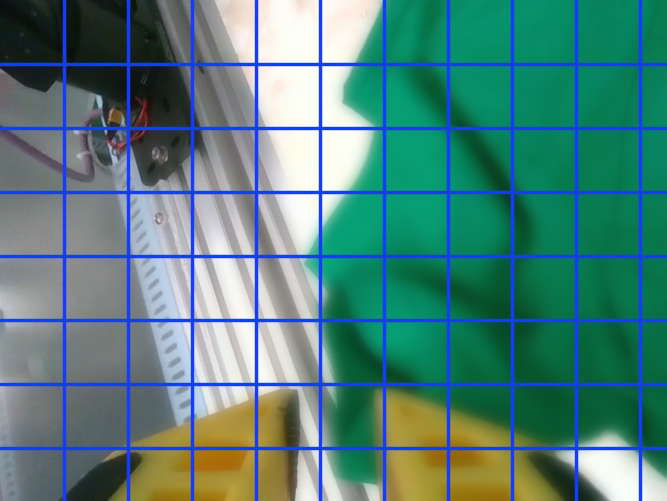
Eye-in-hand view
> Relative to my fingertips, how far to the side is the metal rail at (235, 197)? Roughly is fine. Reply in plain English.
Roughly 65 millimetres left for the metal rail at (235, 197).
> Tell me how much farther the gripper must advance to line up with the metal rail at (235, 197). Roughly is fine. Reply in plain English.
Something like 197 millimetres.
